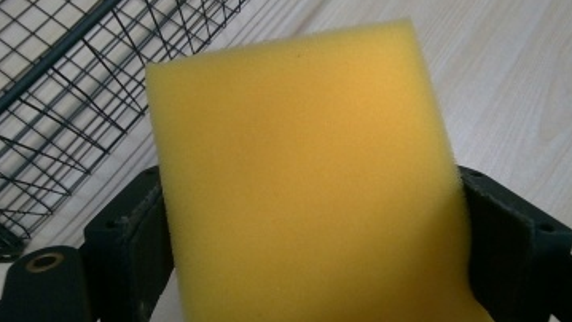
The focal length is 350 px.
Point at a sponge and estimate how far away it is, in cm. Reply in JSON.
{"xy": [314, 200], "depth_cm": 7.7}
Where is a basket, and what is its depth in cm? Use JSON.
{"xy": [42, 72], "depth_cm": 10.0}
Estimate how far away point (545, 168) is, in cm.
19.3
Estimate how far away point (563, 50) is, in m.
0.210
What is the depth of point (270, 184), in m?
0.077
